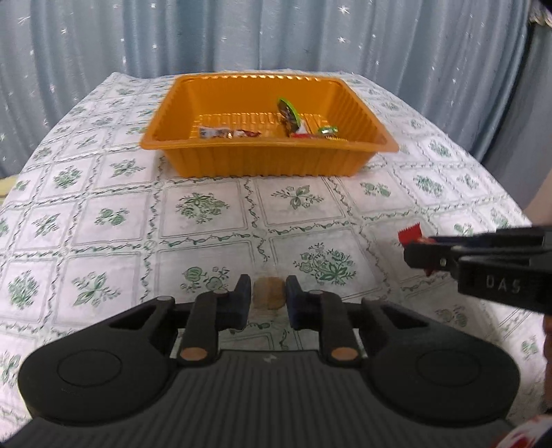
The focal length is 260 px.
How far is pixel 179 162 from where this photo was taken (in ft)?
0.84

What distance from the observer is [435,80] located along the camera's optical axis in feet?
2.34

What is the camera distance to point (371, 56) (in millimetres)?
724

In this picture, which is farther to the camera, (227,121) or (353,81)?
(353,81)

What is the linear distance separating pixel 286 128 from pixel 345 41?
53.6 cm

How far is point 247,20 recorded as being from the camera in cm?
54.1

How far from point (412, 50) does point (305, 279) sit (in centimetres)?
98.2

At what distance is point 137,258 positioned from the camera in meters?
0.21

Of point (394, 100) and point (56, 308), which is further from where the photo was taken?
point (394, 100)

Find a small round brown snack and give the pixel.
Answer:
[268,292]

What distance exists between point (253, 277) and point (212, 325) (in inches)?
5.16

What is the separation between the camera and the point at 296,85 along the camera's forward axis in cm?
37.4

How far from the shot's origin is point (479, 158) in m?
1.01

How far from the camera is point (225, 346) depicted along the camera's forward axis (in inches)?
6.42

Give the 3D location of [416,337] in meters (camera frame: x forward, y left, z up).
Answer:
(0.060, -0.043, -0.035)

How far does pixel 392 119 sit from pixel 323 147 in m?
0.32

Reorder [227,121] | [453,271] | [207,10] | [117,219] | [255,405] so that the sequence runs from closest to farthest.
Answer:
1. [255,405]
2. [453,271]
3. [117,219]
4. [227,121]
5. [207,10]

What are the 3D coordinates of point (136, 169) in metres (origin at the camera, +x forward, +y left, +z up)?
(0.292, 0.167, 0.062)
